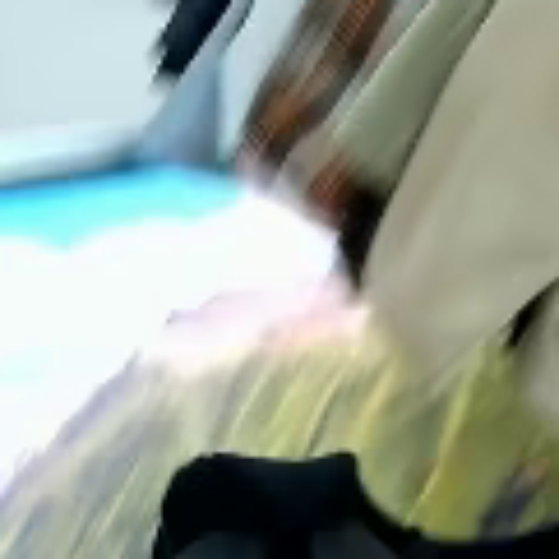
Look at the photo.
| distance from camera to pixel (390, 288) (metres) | 1.157 |
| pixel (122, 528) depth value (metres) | 0.852 |
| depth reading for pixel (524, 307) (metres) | 1.152 |
